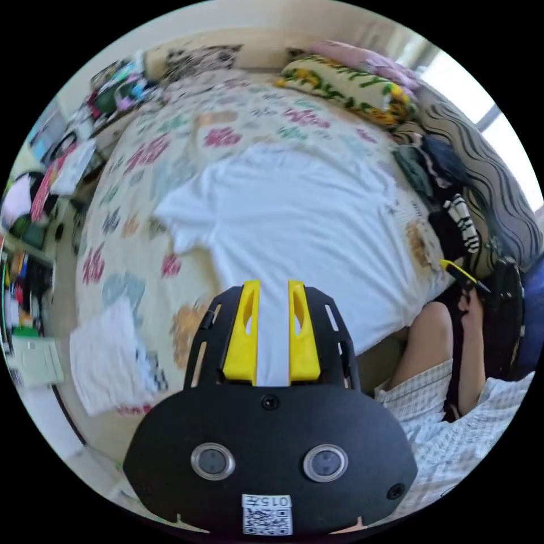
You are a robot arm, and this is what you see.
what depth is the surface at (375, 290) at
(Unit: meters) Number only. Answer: 0.339
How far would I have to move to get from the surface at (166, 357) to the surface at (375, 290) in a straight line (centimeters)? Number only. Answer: 49.5
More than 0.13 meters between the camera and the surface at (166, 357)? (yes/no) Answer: yes
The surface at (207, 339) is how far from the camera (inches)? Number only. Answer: 2.9
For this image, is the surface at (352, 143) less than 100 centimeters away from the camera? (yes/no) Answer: yes
